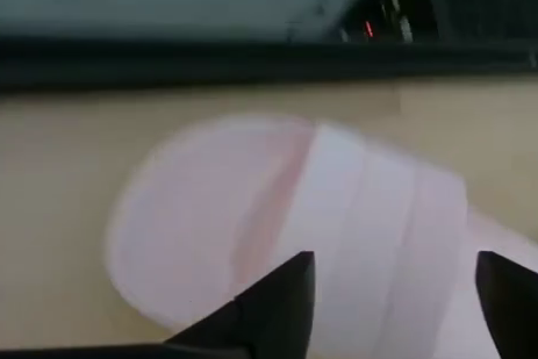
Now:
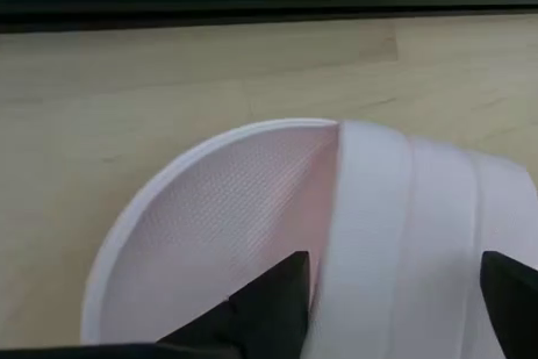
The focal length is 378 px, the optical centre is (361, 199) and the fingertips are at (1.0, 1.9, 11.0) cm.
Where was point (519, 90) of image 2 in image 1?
[502, 142]
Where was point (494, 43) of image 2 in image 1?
[482, 103]
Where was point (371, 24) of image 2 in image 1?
[377, 87]
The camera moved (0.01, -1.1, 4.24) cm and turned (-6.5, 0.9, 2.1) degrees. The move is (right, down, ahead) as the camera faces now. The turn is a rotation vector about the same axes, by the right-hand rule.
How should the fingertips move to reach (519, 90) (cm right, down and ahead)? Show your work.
In image 1: (502, 142)
Lens distortion: small, but the parallax is too slight for a reliable depth
Depth by eye ≈ 21.6 cm
Right of the camera = (x − centre x) × depth / focal length = (519 − 361) × 21.6 / 378 = 9.0 cm
Down from the camera = (y − centre y) × depth / focal length = (90 − 199) × 21.6 / 378 = -6.2 cm
From the fingertips = (right, down, depth) − fingertips = (9.0, -6.2, 21.6) − (1.0, 1.9, 11.0) = (8.0, -8.1, 10.6) cm
Between the fingers? no
